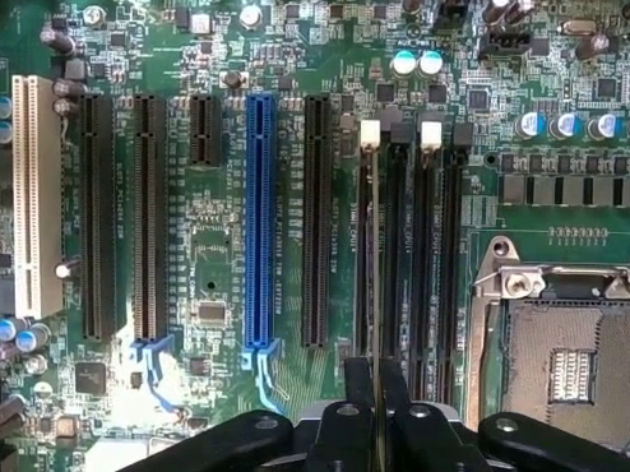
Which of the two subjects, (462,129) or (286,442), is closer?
(286,442)

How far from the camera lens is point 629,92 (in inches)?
6.84

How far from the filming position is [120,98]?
18.9cm

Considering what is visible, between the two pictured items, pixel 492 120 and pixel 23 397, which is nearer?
pixel 492 120

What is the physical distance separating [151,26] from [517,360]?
0.604ft

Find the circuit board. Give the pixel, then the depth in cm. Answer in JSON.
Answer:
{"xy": [246, 61], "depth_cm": 18.4}

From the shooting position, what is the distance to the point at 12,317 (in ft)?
0.644

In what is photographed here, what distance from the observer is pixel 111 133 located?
18.9 centimetres

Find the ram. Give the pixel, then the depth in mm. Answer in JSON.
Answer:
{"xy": [376, 278], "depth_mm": 177}

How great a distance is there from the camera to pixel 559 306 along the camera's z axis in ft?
0.593

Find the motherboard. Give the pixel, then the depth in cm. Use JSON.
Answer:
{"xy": [219, 75], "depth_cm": 18.5}

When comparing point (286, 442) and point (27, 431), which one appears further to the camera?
point (27, 431)

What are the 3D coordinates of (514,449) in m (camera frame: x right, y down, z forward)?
(0.038, 0.040, 0.094)

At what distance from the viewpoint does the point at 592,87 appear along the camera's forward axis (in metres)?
0.175

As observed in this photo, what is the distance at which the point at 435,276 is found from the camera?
7.25 inches

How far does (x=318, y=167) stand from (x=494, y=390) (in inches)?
4.16

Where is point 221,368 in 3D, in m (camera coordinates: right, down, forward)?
(-0.036, 0.050, 0.195)

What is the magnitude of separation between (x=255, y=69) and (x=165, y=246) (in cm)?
7.4

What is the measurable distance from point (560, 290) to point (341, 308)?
0.081 metres

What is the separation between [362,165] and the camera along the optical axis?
181 millimetres
